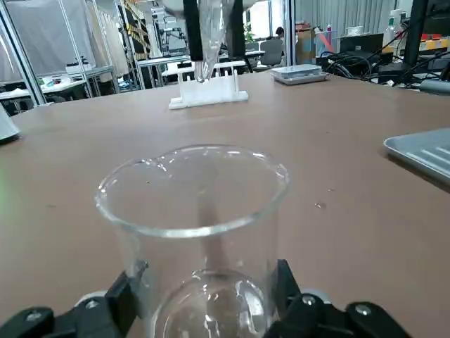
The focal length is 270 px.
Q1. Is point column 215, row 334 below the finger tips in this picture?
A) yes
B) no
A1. A)

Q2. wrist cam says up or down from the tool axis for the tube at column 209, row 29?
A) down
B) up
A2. B)

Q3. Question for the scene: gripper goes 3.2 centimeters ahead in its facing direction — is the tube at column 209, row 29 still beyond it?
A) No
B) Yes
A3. B)

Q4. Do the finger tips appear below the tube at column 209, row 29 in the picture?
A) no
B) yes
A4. B)

